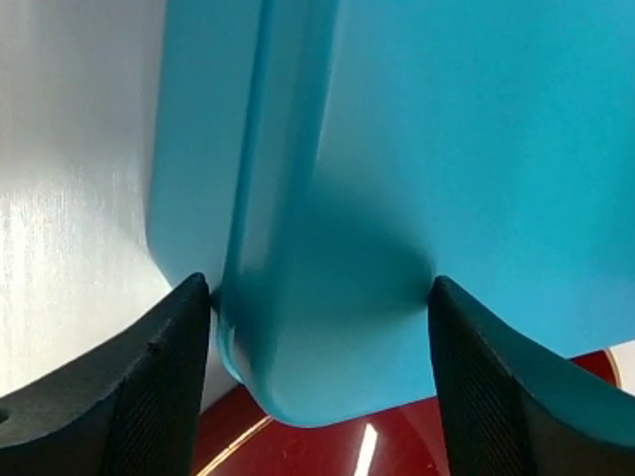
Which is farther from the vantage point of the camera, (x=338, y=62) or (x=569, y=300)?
(x=569, y=300)

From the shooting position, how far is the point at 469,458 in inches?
4.04

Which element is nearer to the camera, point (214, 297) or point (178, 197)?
point (214, 297)

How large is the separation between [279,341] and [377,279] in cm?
2.4

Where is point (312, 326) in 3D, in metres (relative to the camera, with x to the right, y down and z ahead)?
(-0.001, 0.017, 0.133)

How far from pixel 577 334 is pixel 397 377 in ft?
0.224

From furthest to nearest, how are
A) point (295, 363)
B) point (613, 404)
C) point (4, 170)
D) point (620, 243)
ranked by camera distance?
1. point (620, 243)
2. point (4, 170)
3. point (295, 363)
4. point (613, 404)

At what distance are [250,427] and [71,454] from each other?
15.5 cm

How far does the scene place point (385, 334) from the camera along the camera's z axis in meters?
0.147

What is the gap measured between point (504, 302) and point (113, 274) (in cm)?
10.7

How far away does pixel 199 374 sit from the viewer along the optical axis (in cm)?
12.9

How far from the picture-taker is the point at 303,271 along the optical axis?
12.6 cm

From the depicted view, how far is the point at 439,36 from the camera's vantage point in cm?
12.1

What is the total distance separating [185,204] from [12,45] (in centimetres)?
5.3

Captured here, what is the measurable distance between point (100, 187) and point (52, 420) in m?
0.113

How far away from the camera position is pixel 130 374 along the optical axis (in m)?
0.092

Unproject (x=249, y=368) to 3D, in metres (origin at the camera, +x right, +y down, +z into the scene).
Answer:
(-0.014, 0.026, 0.135)

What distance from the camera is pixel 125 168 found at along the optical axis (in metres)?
0.180

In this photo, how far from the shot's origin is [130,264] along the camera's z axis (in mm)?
194

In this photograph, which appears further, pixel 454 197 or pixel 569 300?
pixel 569 300

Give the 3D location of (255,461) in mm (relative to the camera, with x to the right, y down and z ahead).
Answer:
(-23, 83, 254)

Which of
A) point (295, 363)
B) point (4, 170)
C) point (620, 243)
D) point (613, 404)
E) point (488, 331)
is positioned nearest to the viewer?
point (613, 404)

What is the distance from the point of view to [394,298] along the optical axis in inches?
5.64
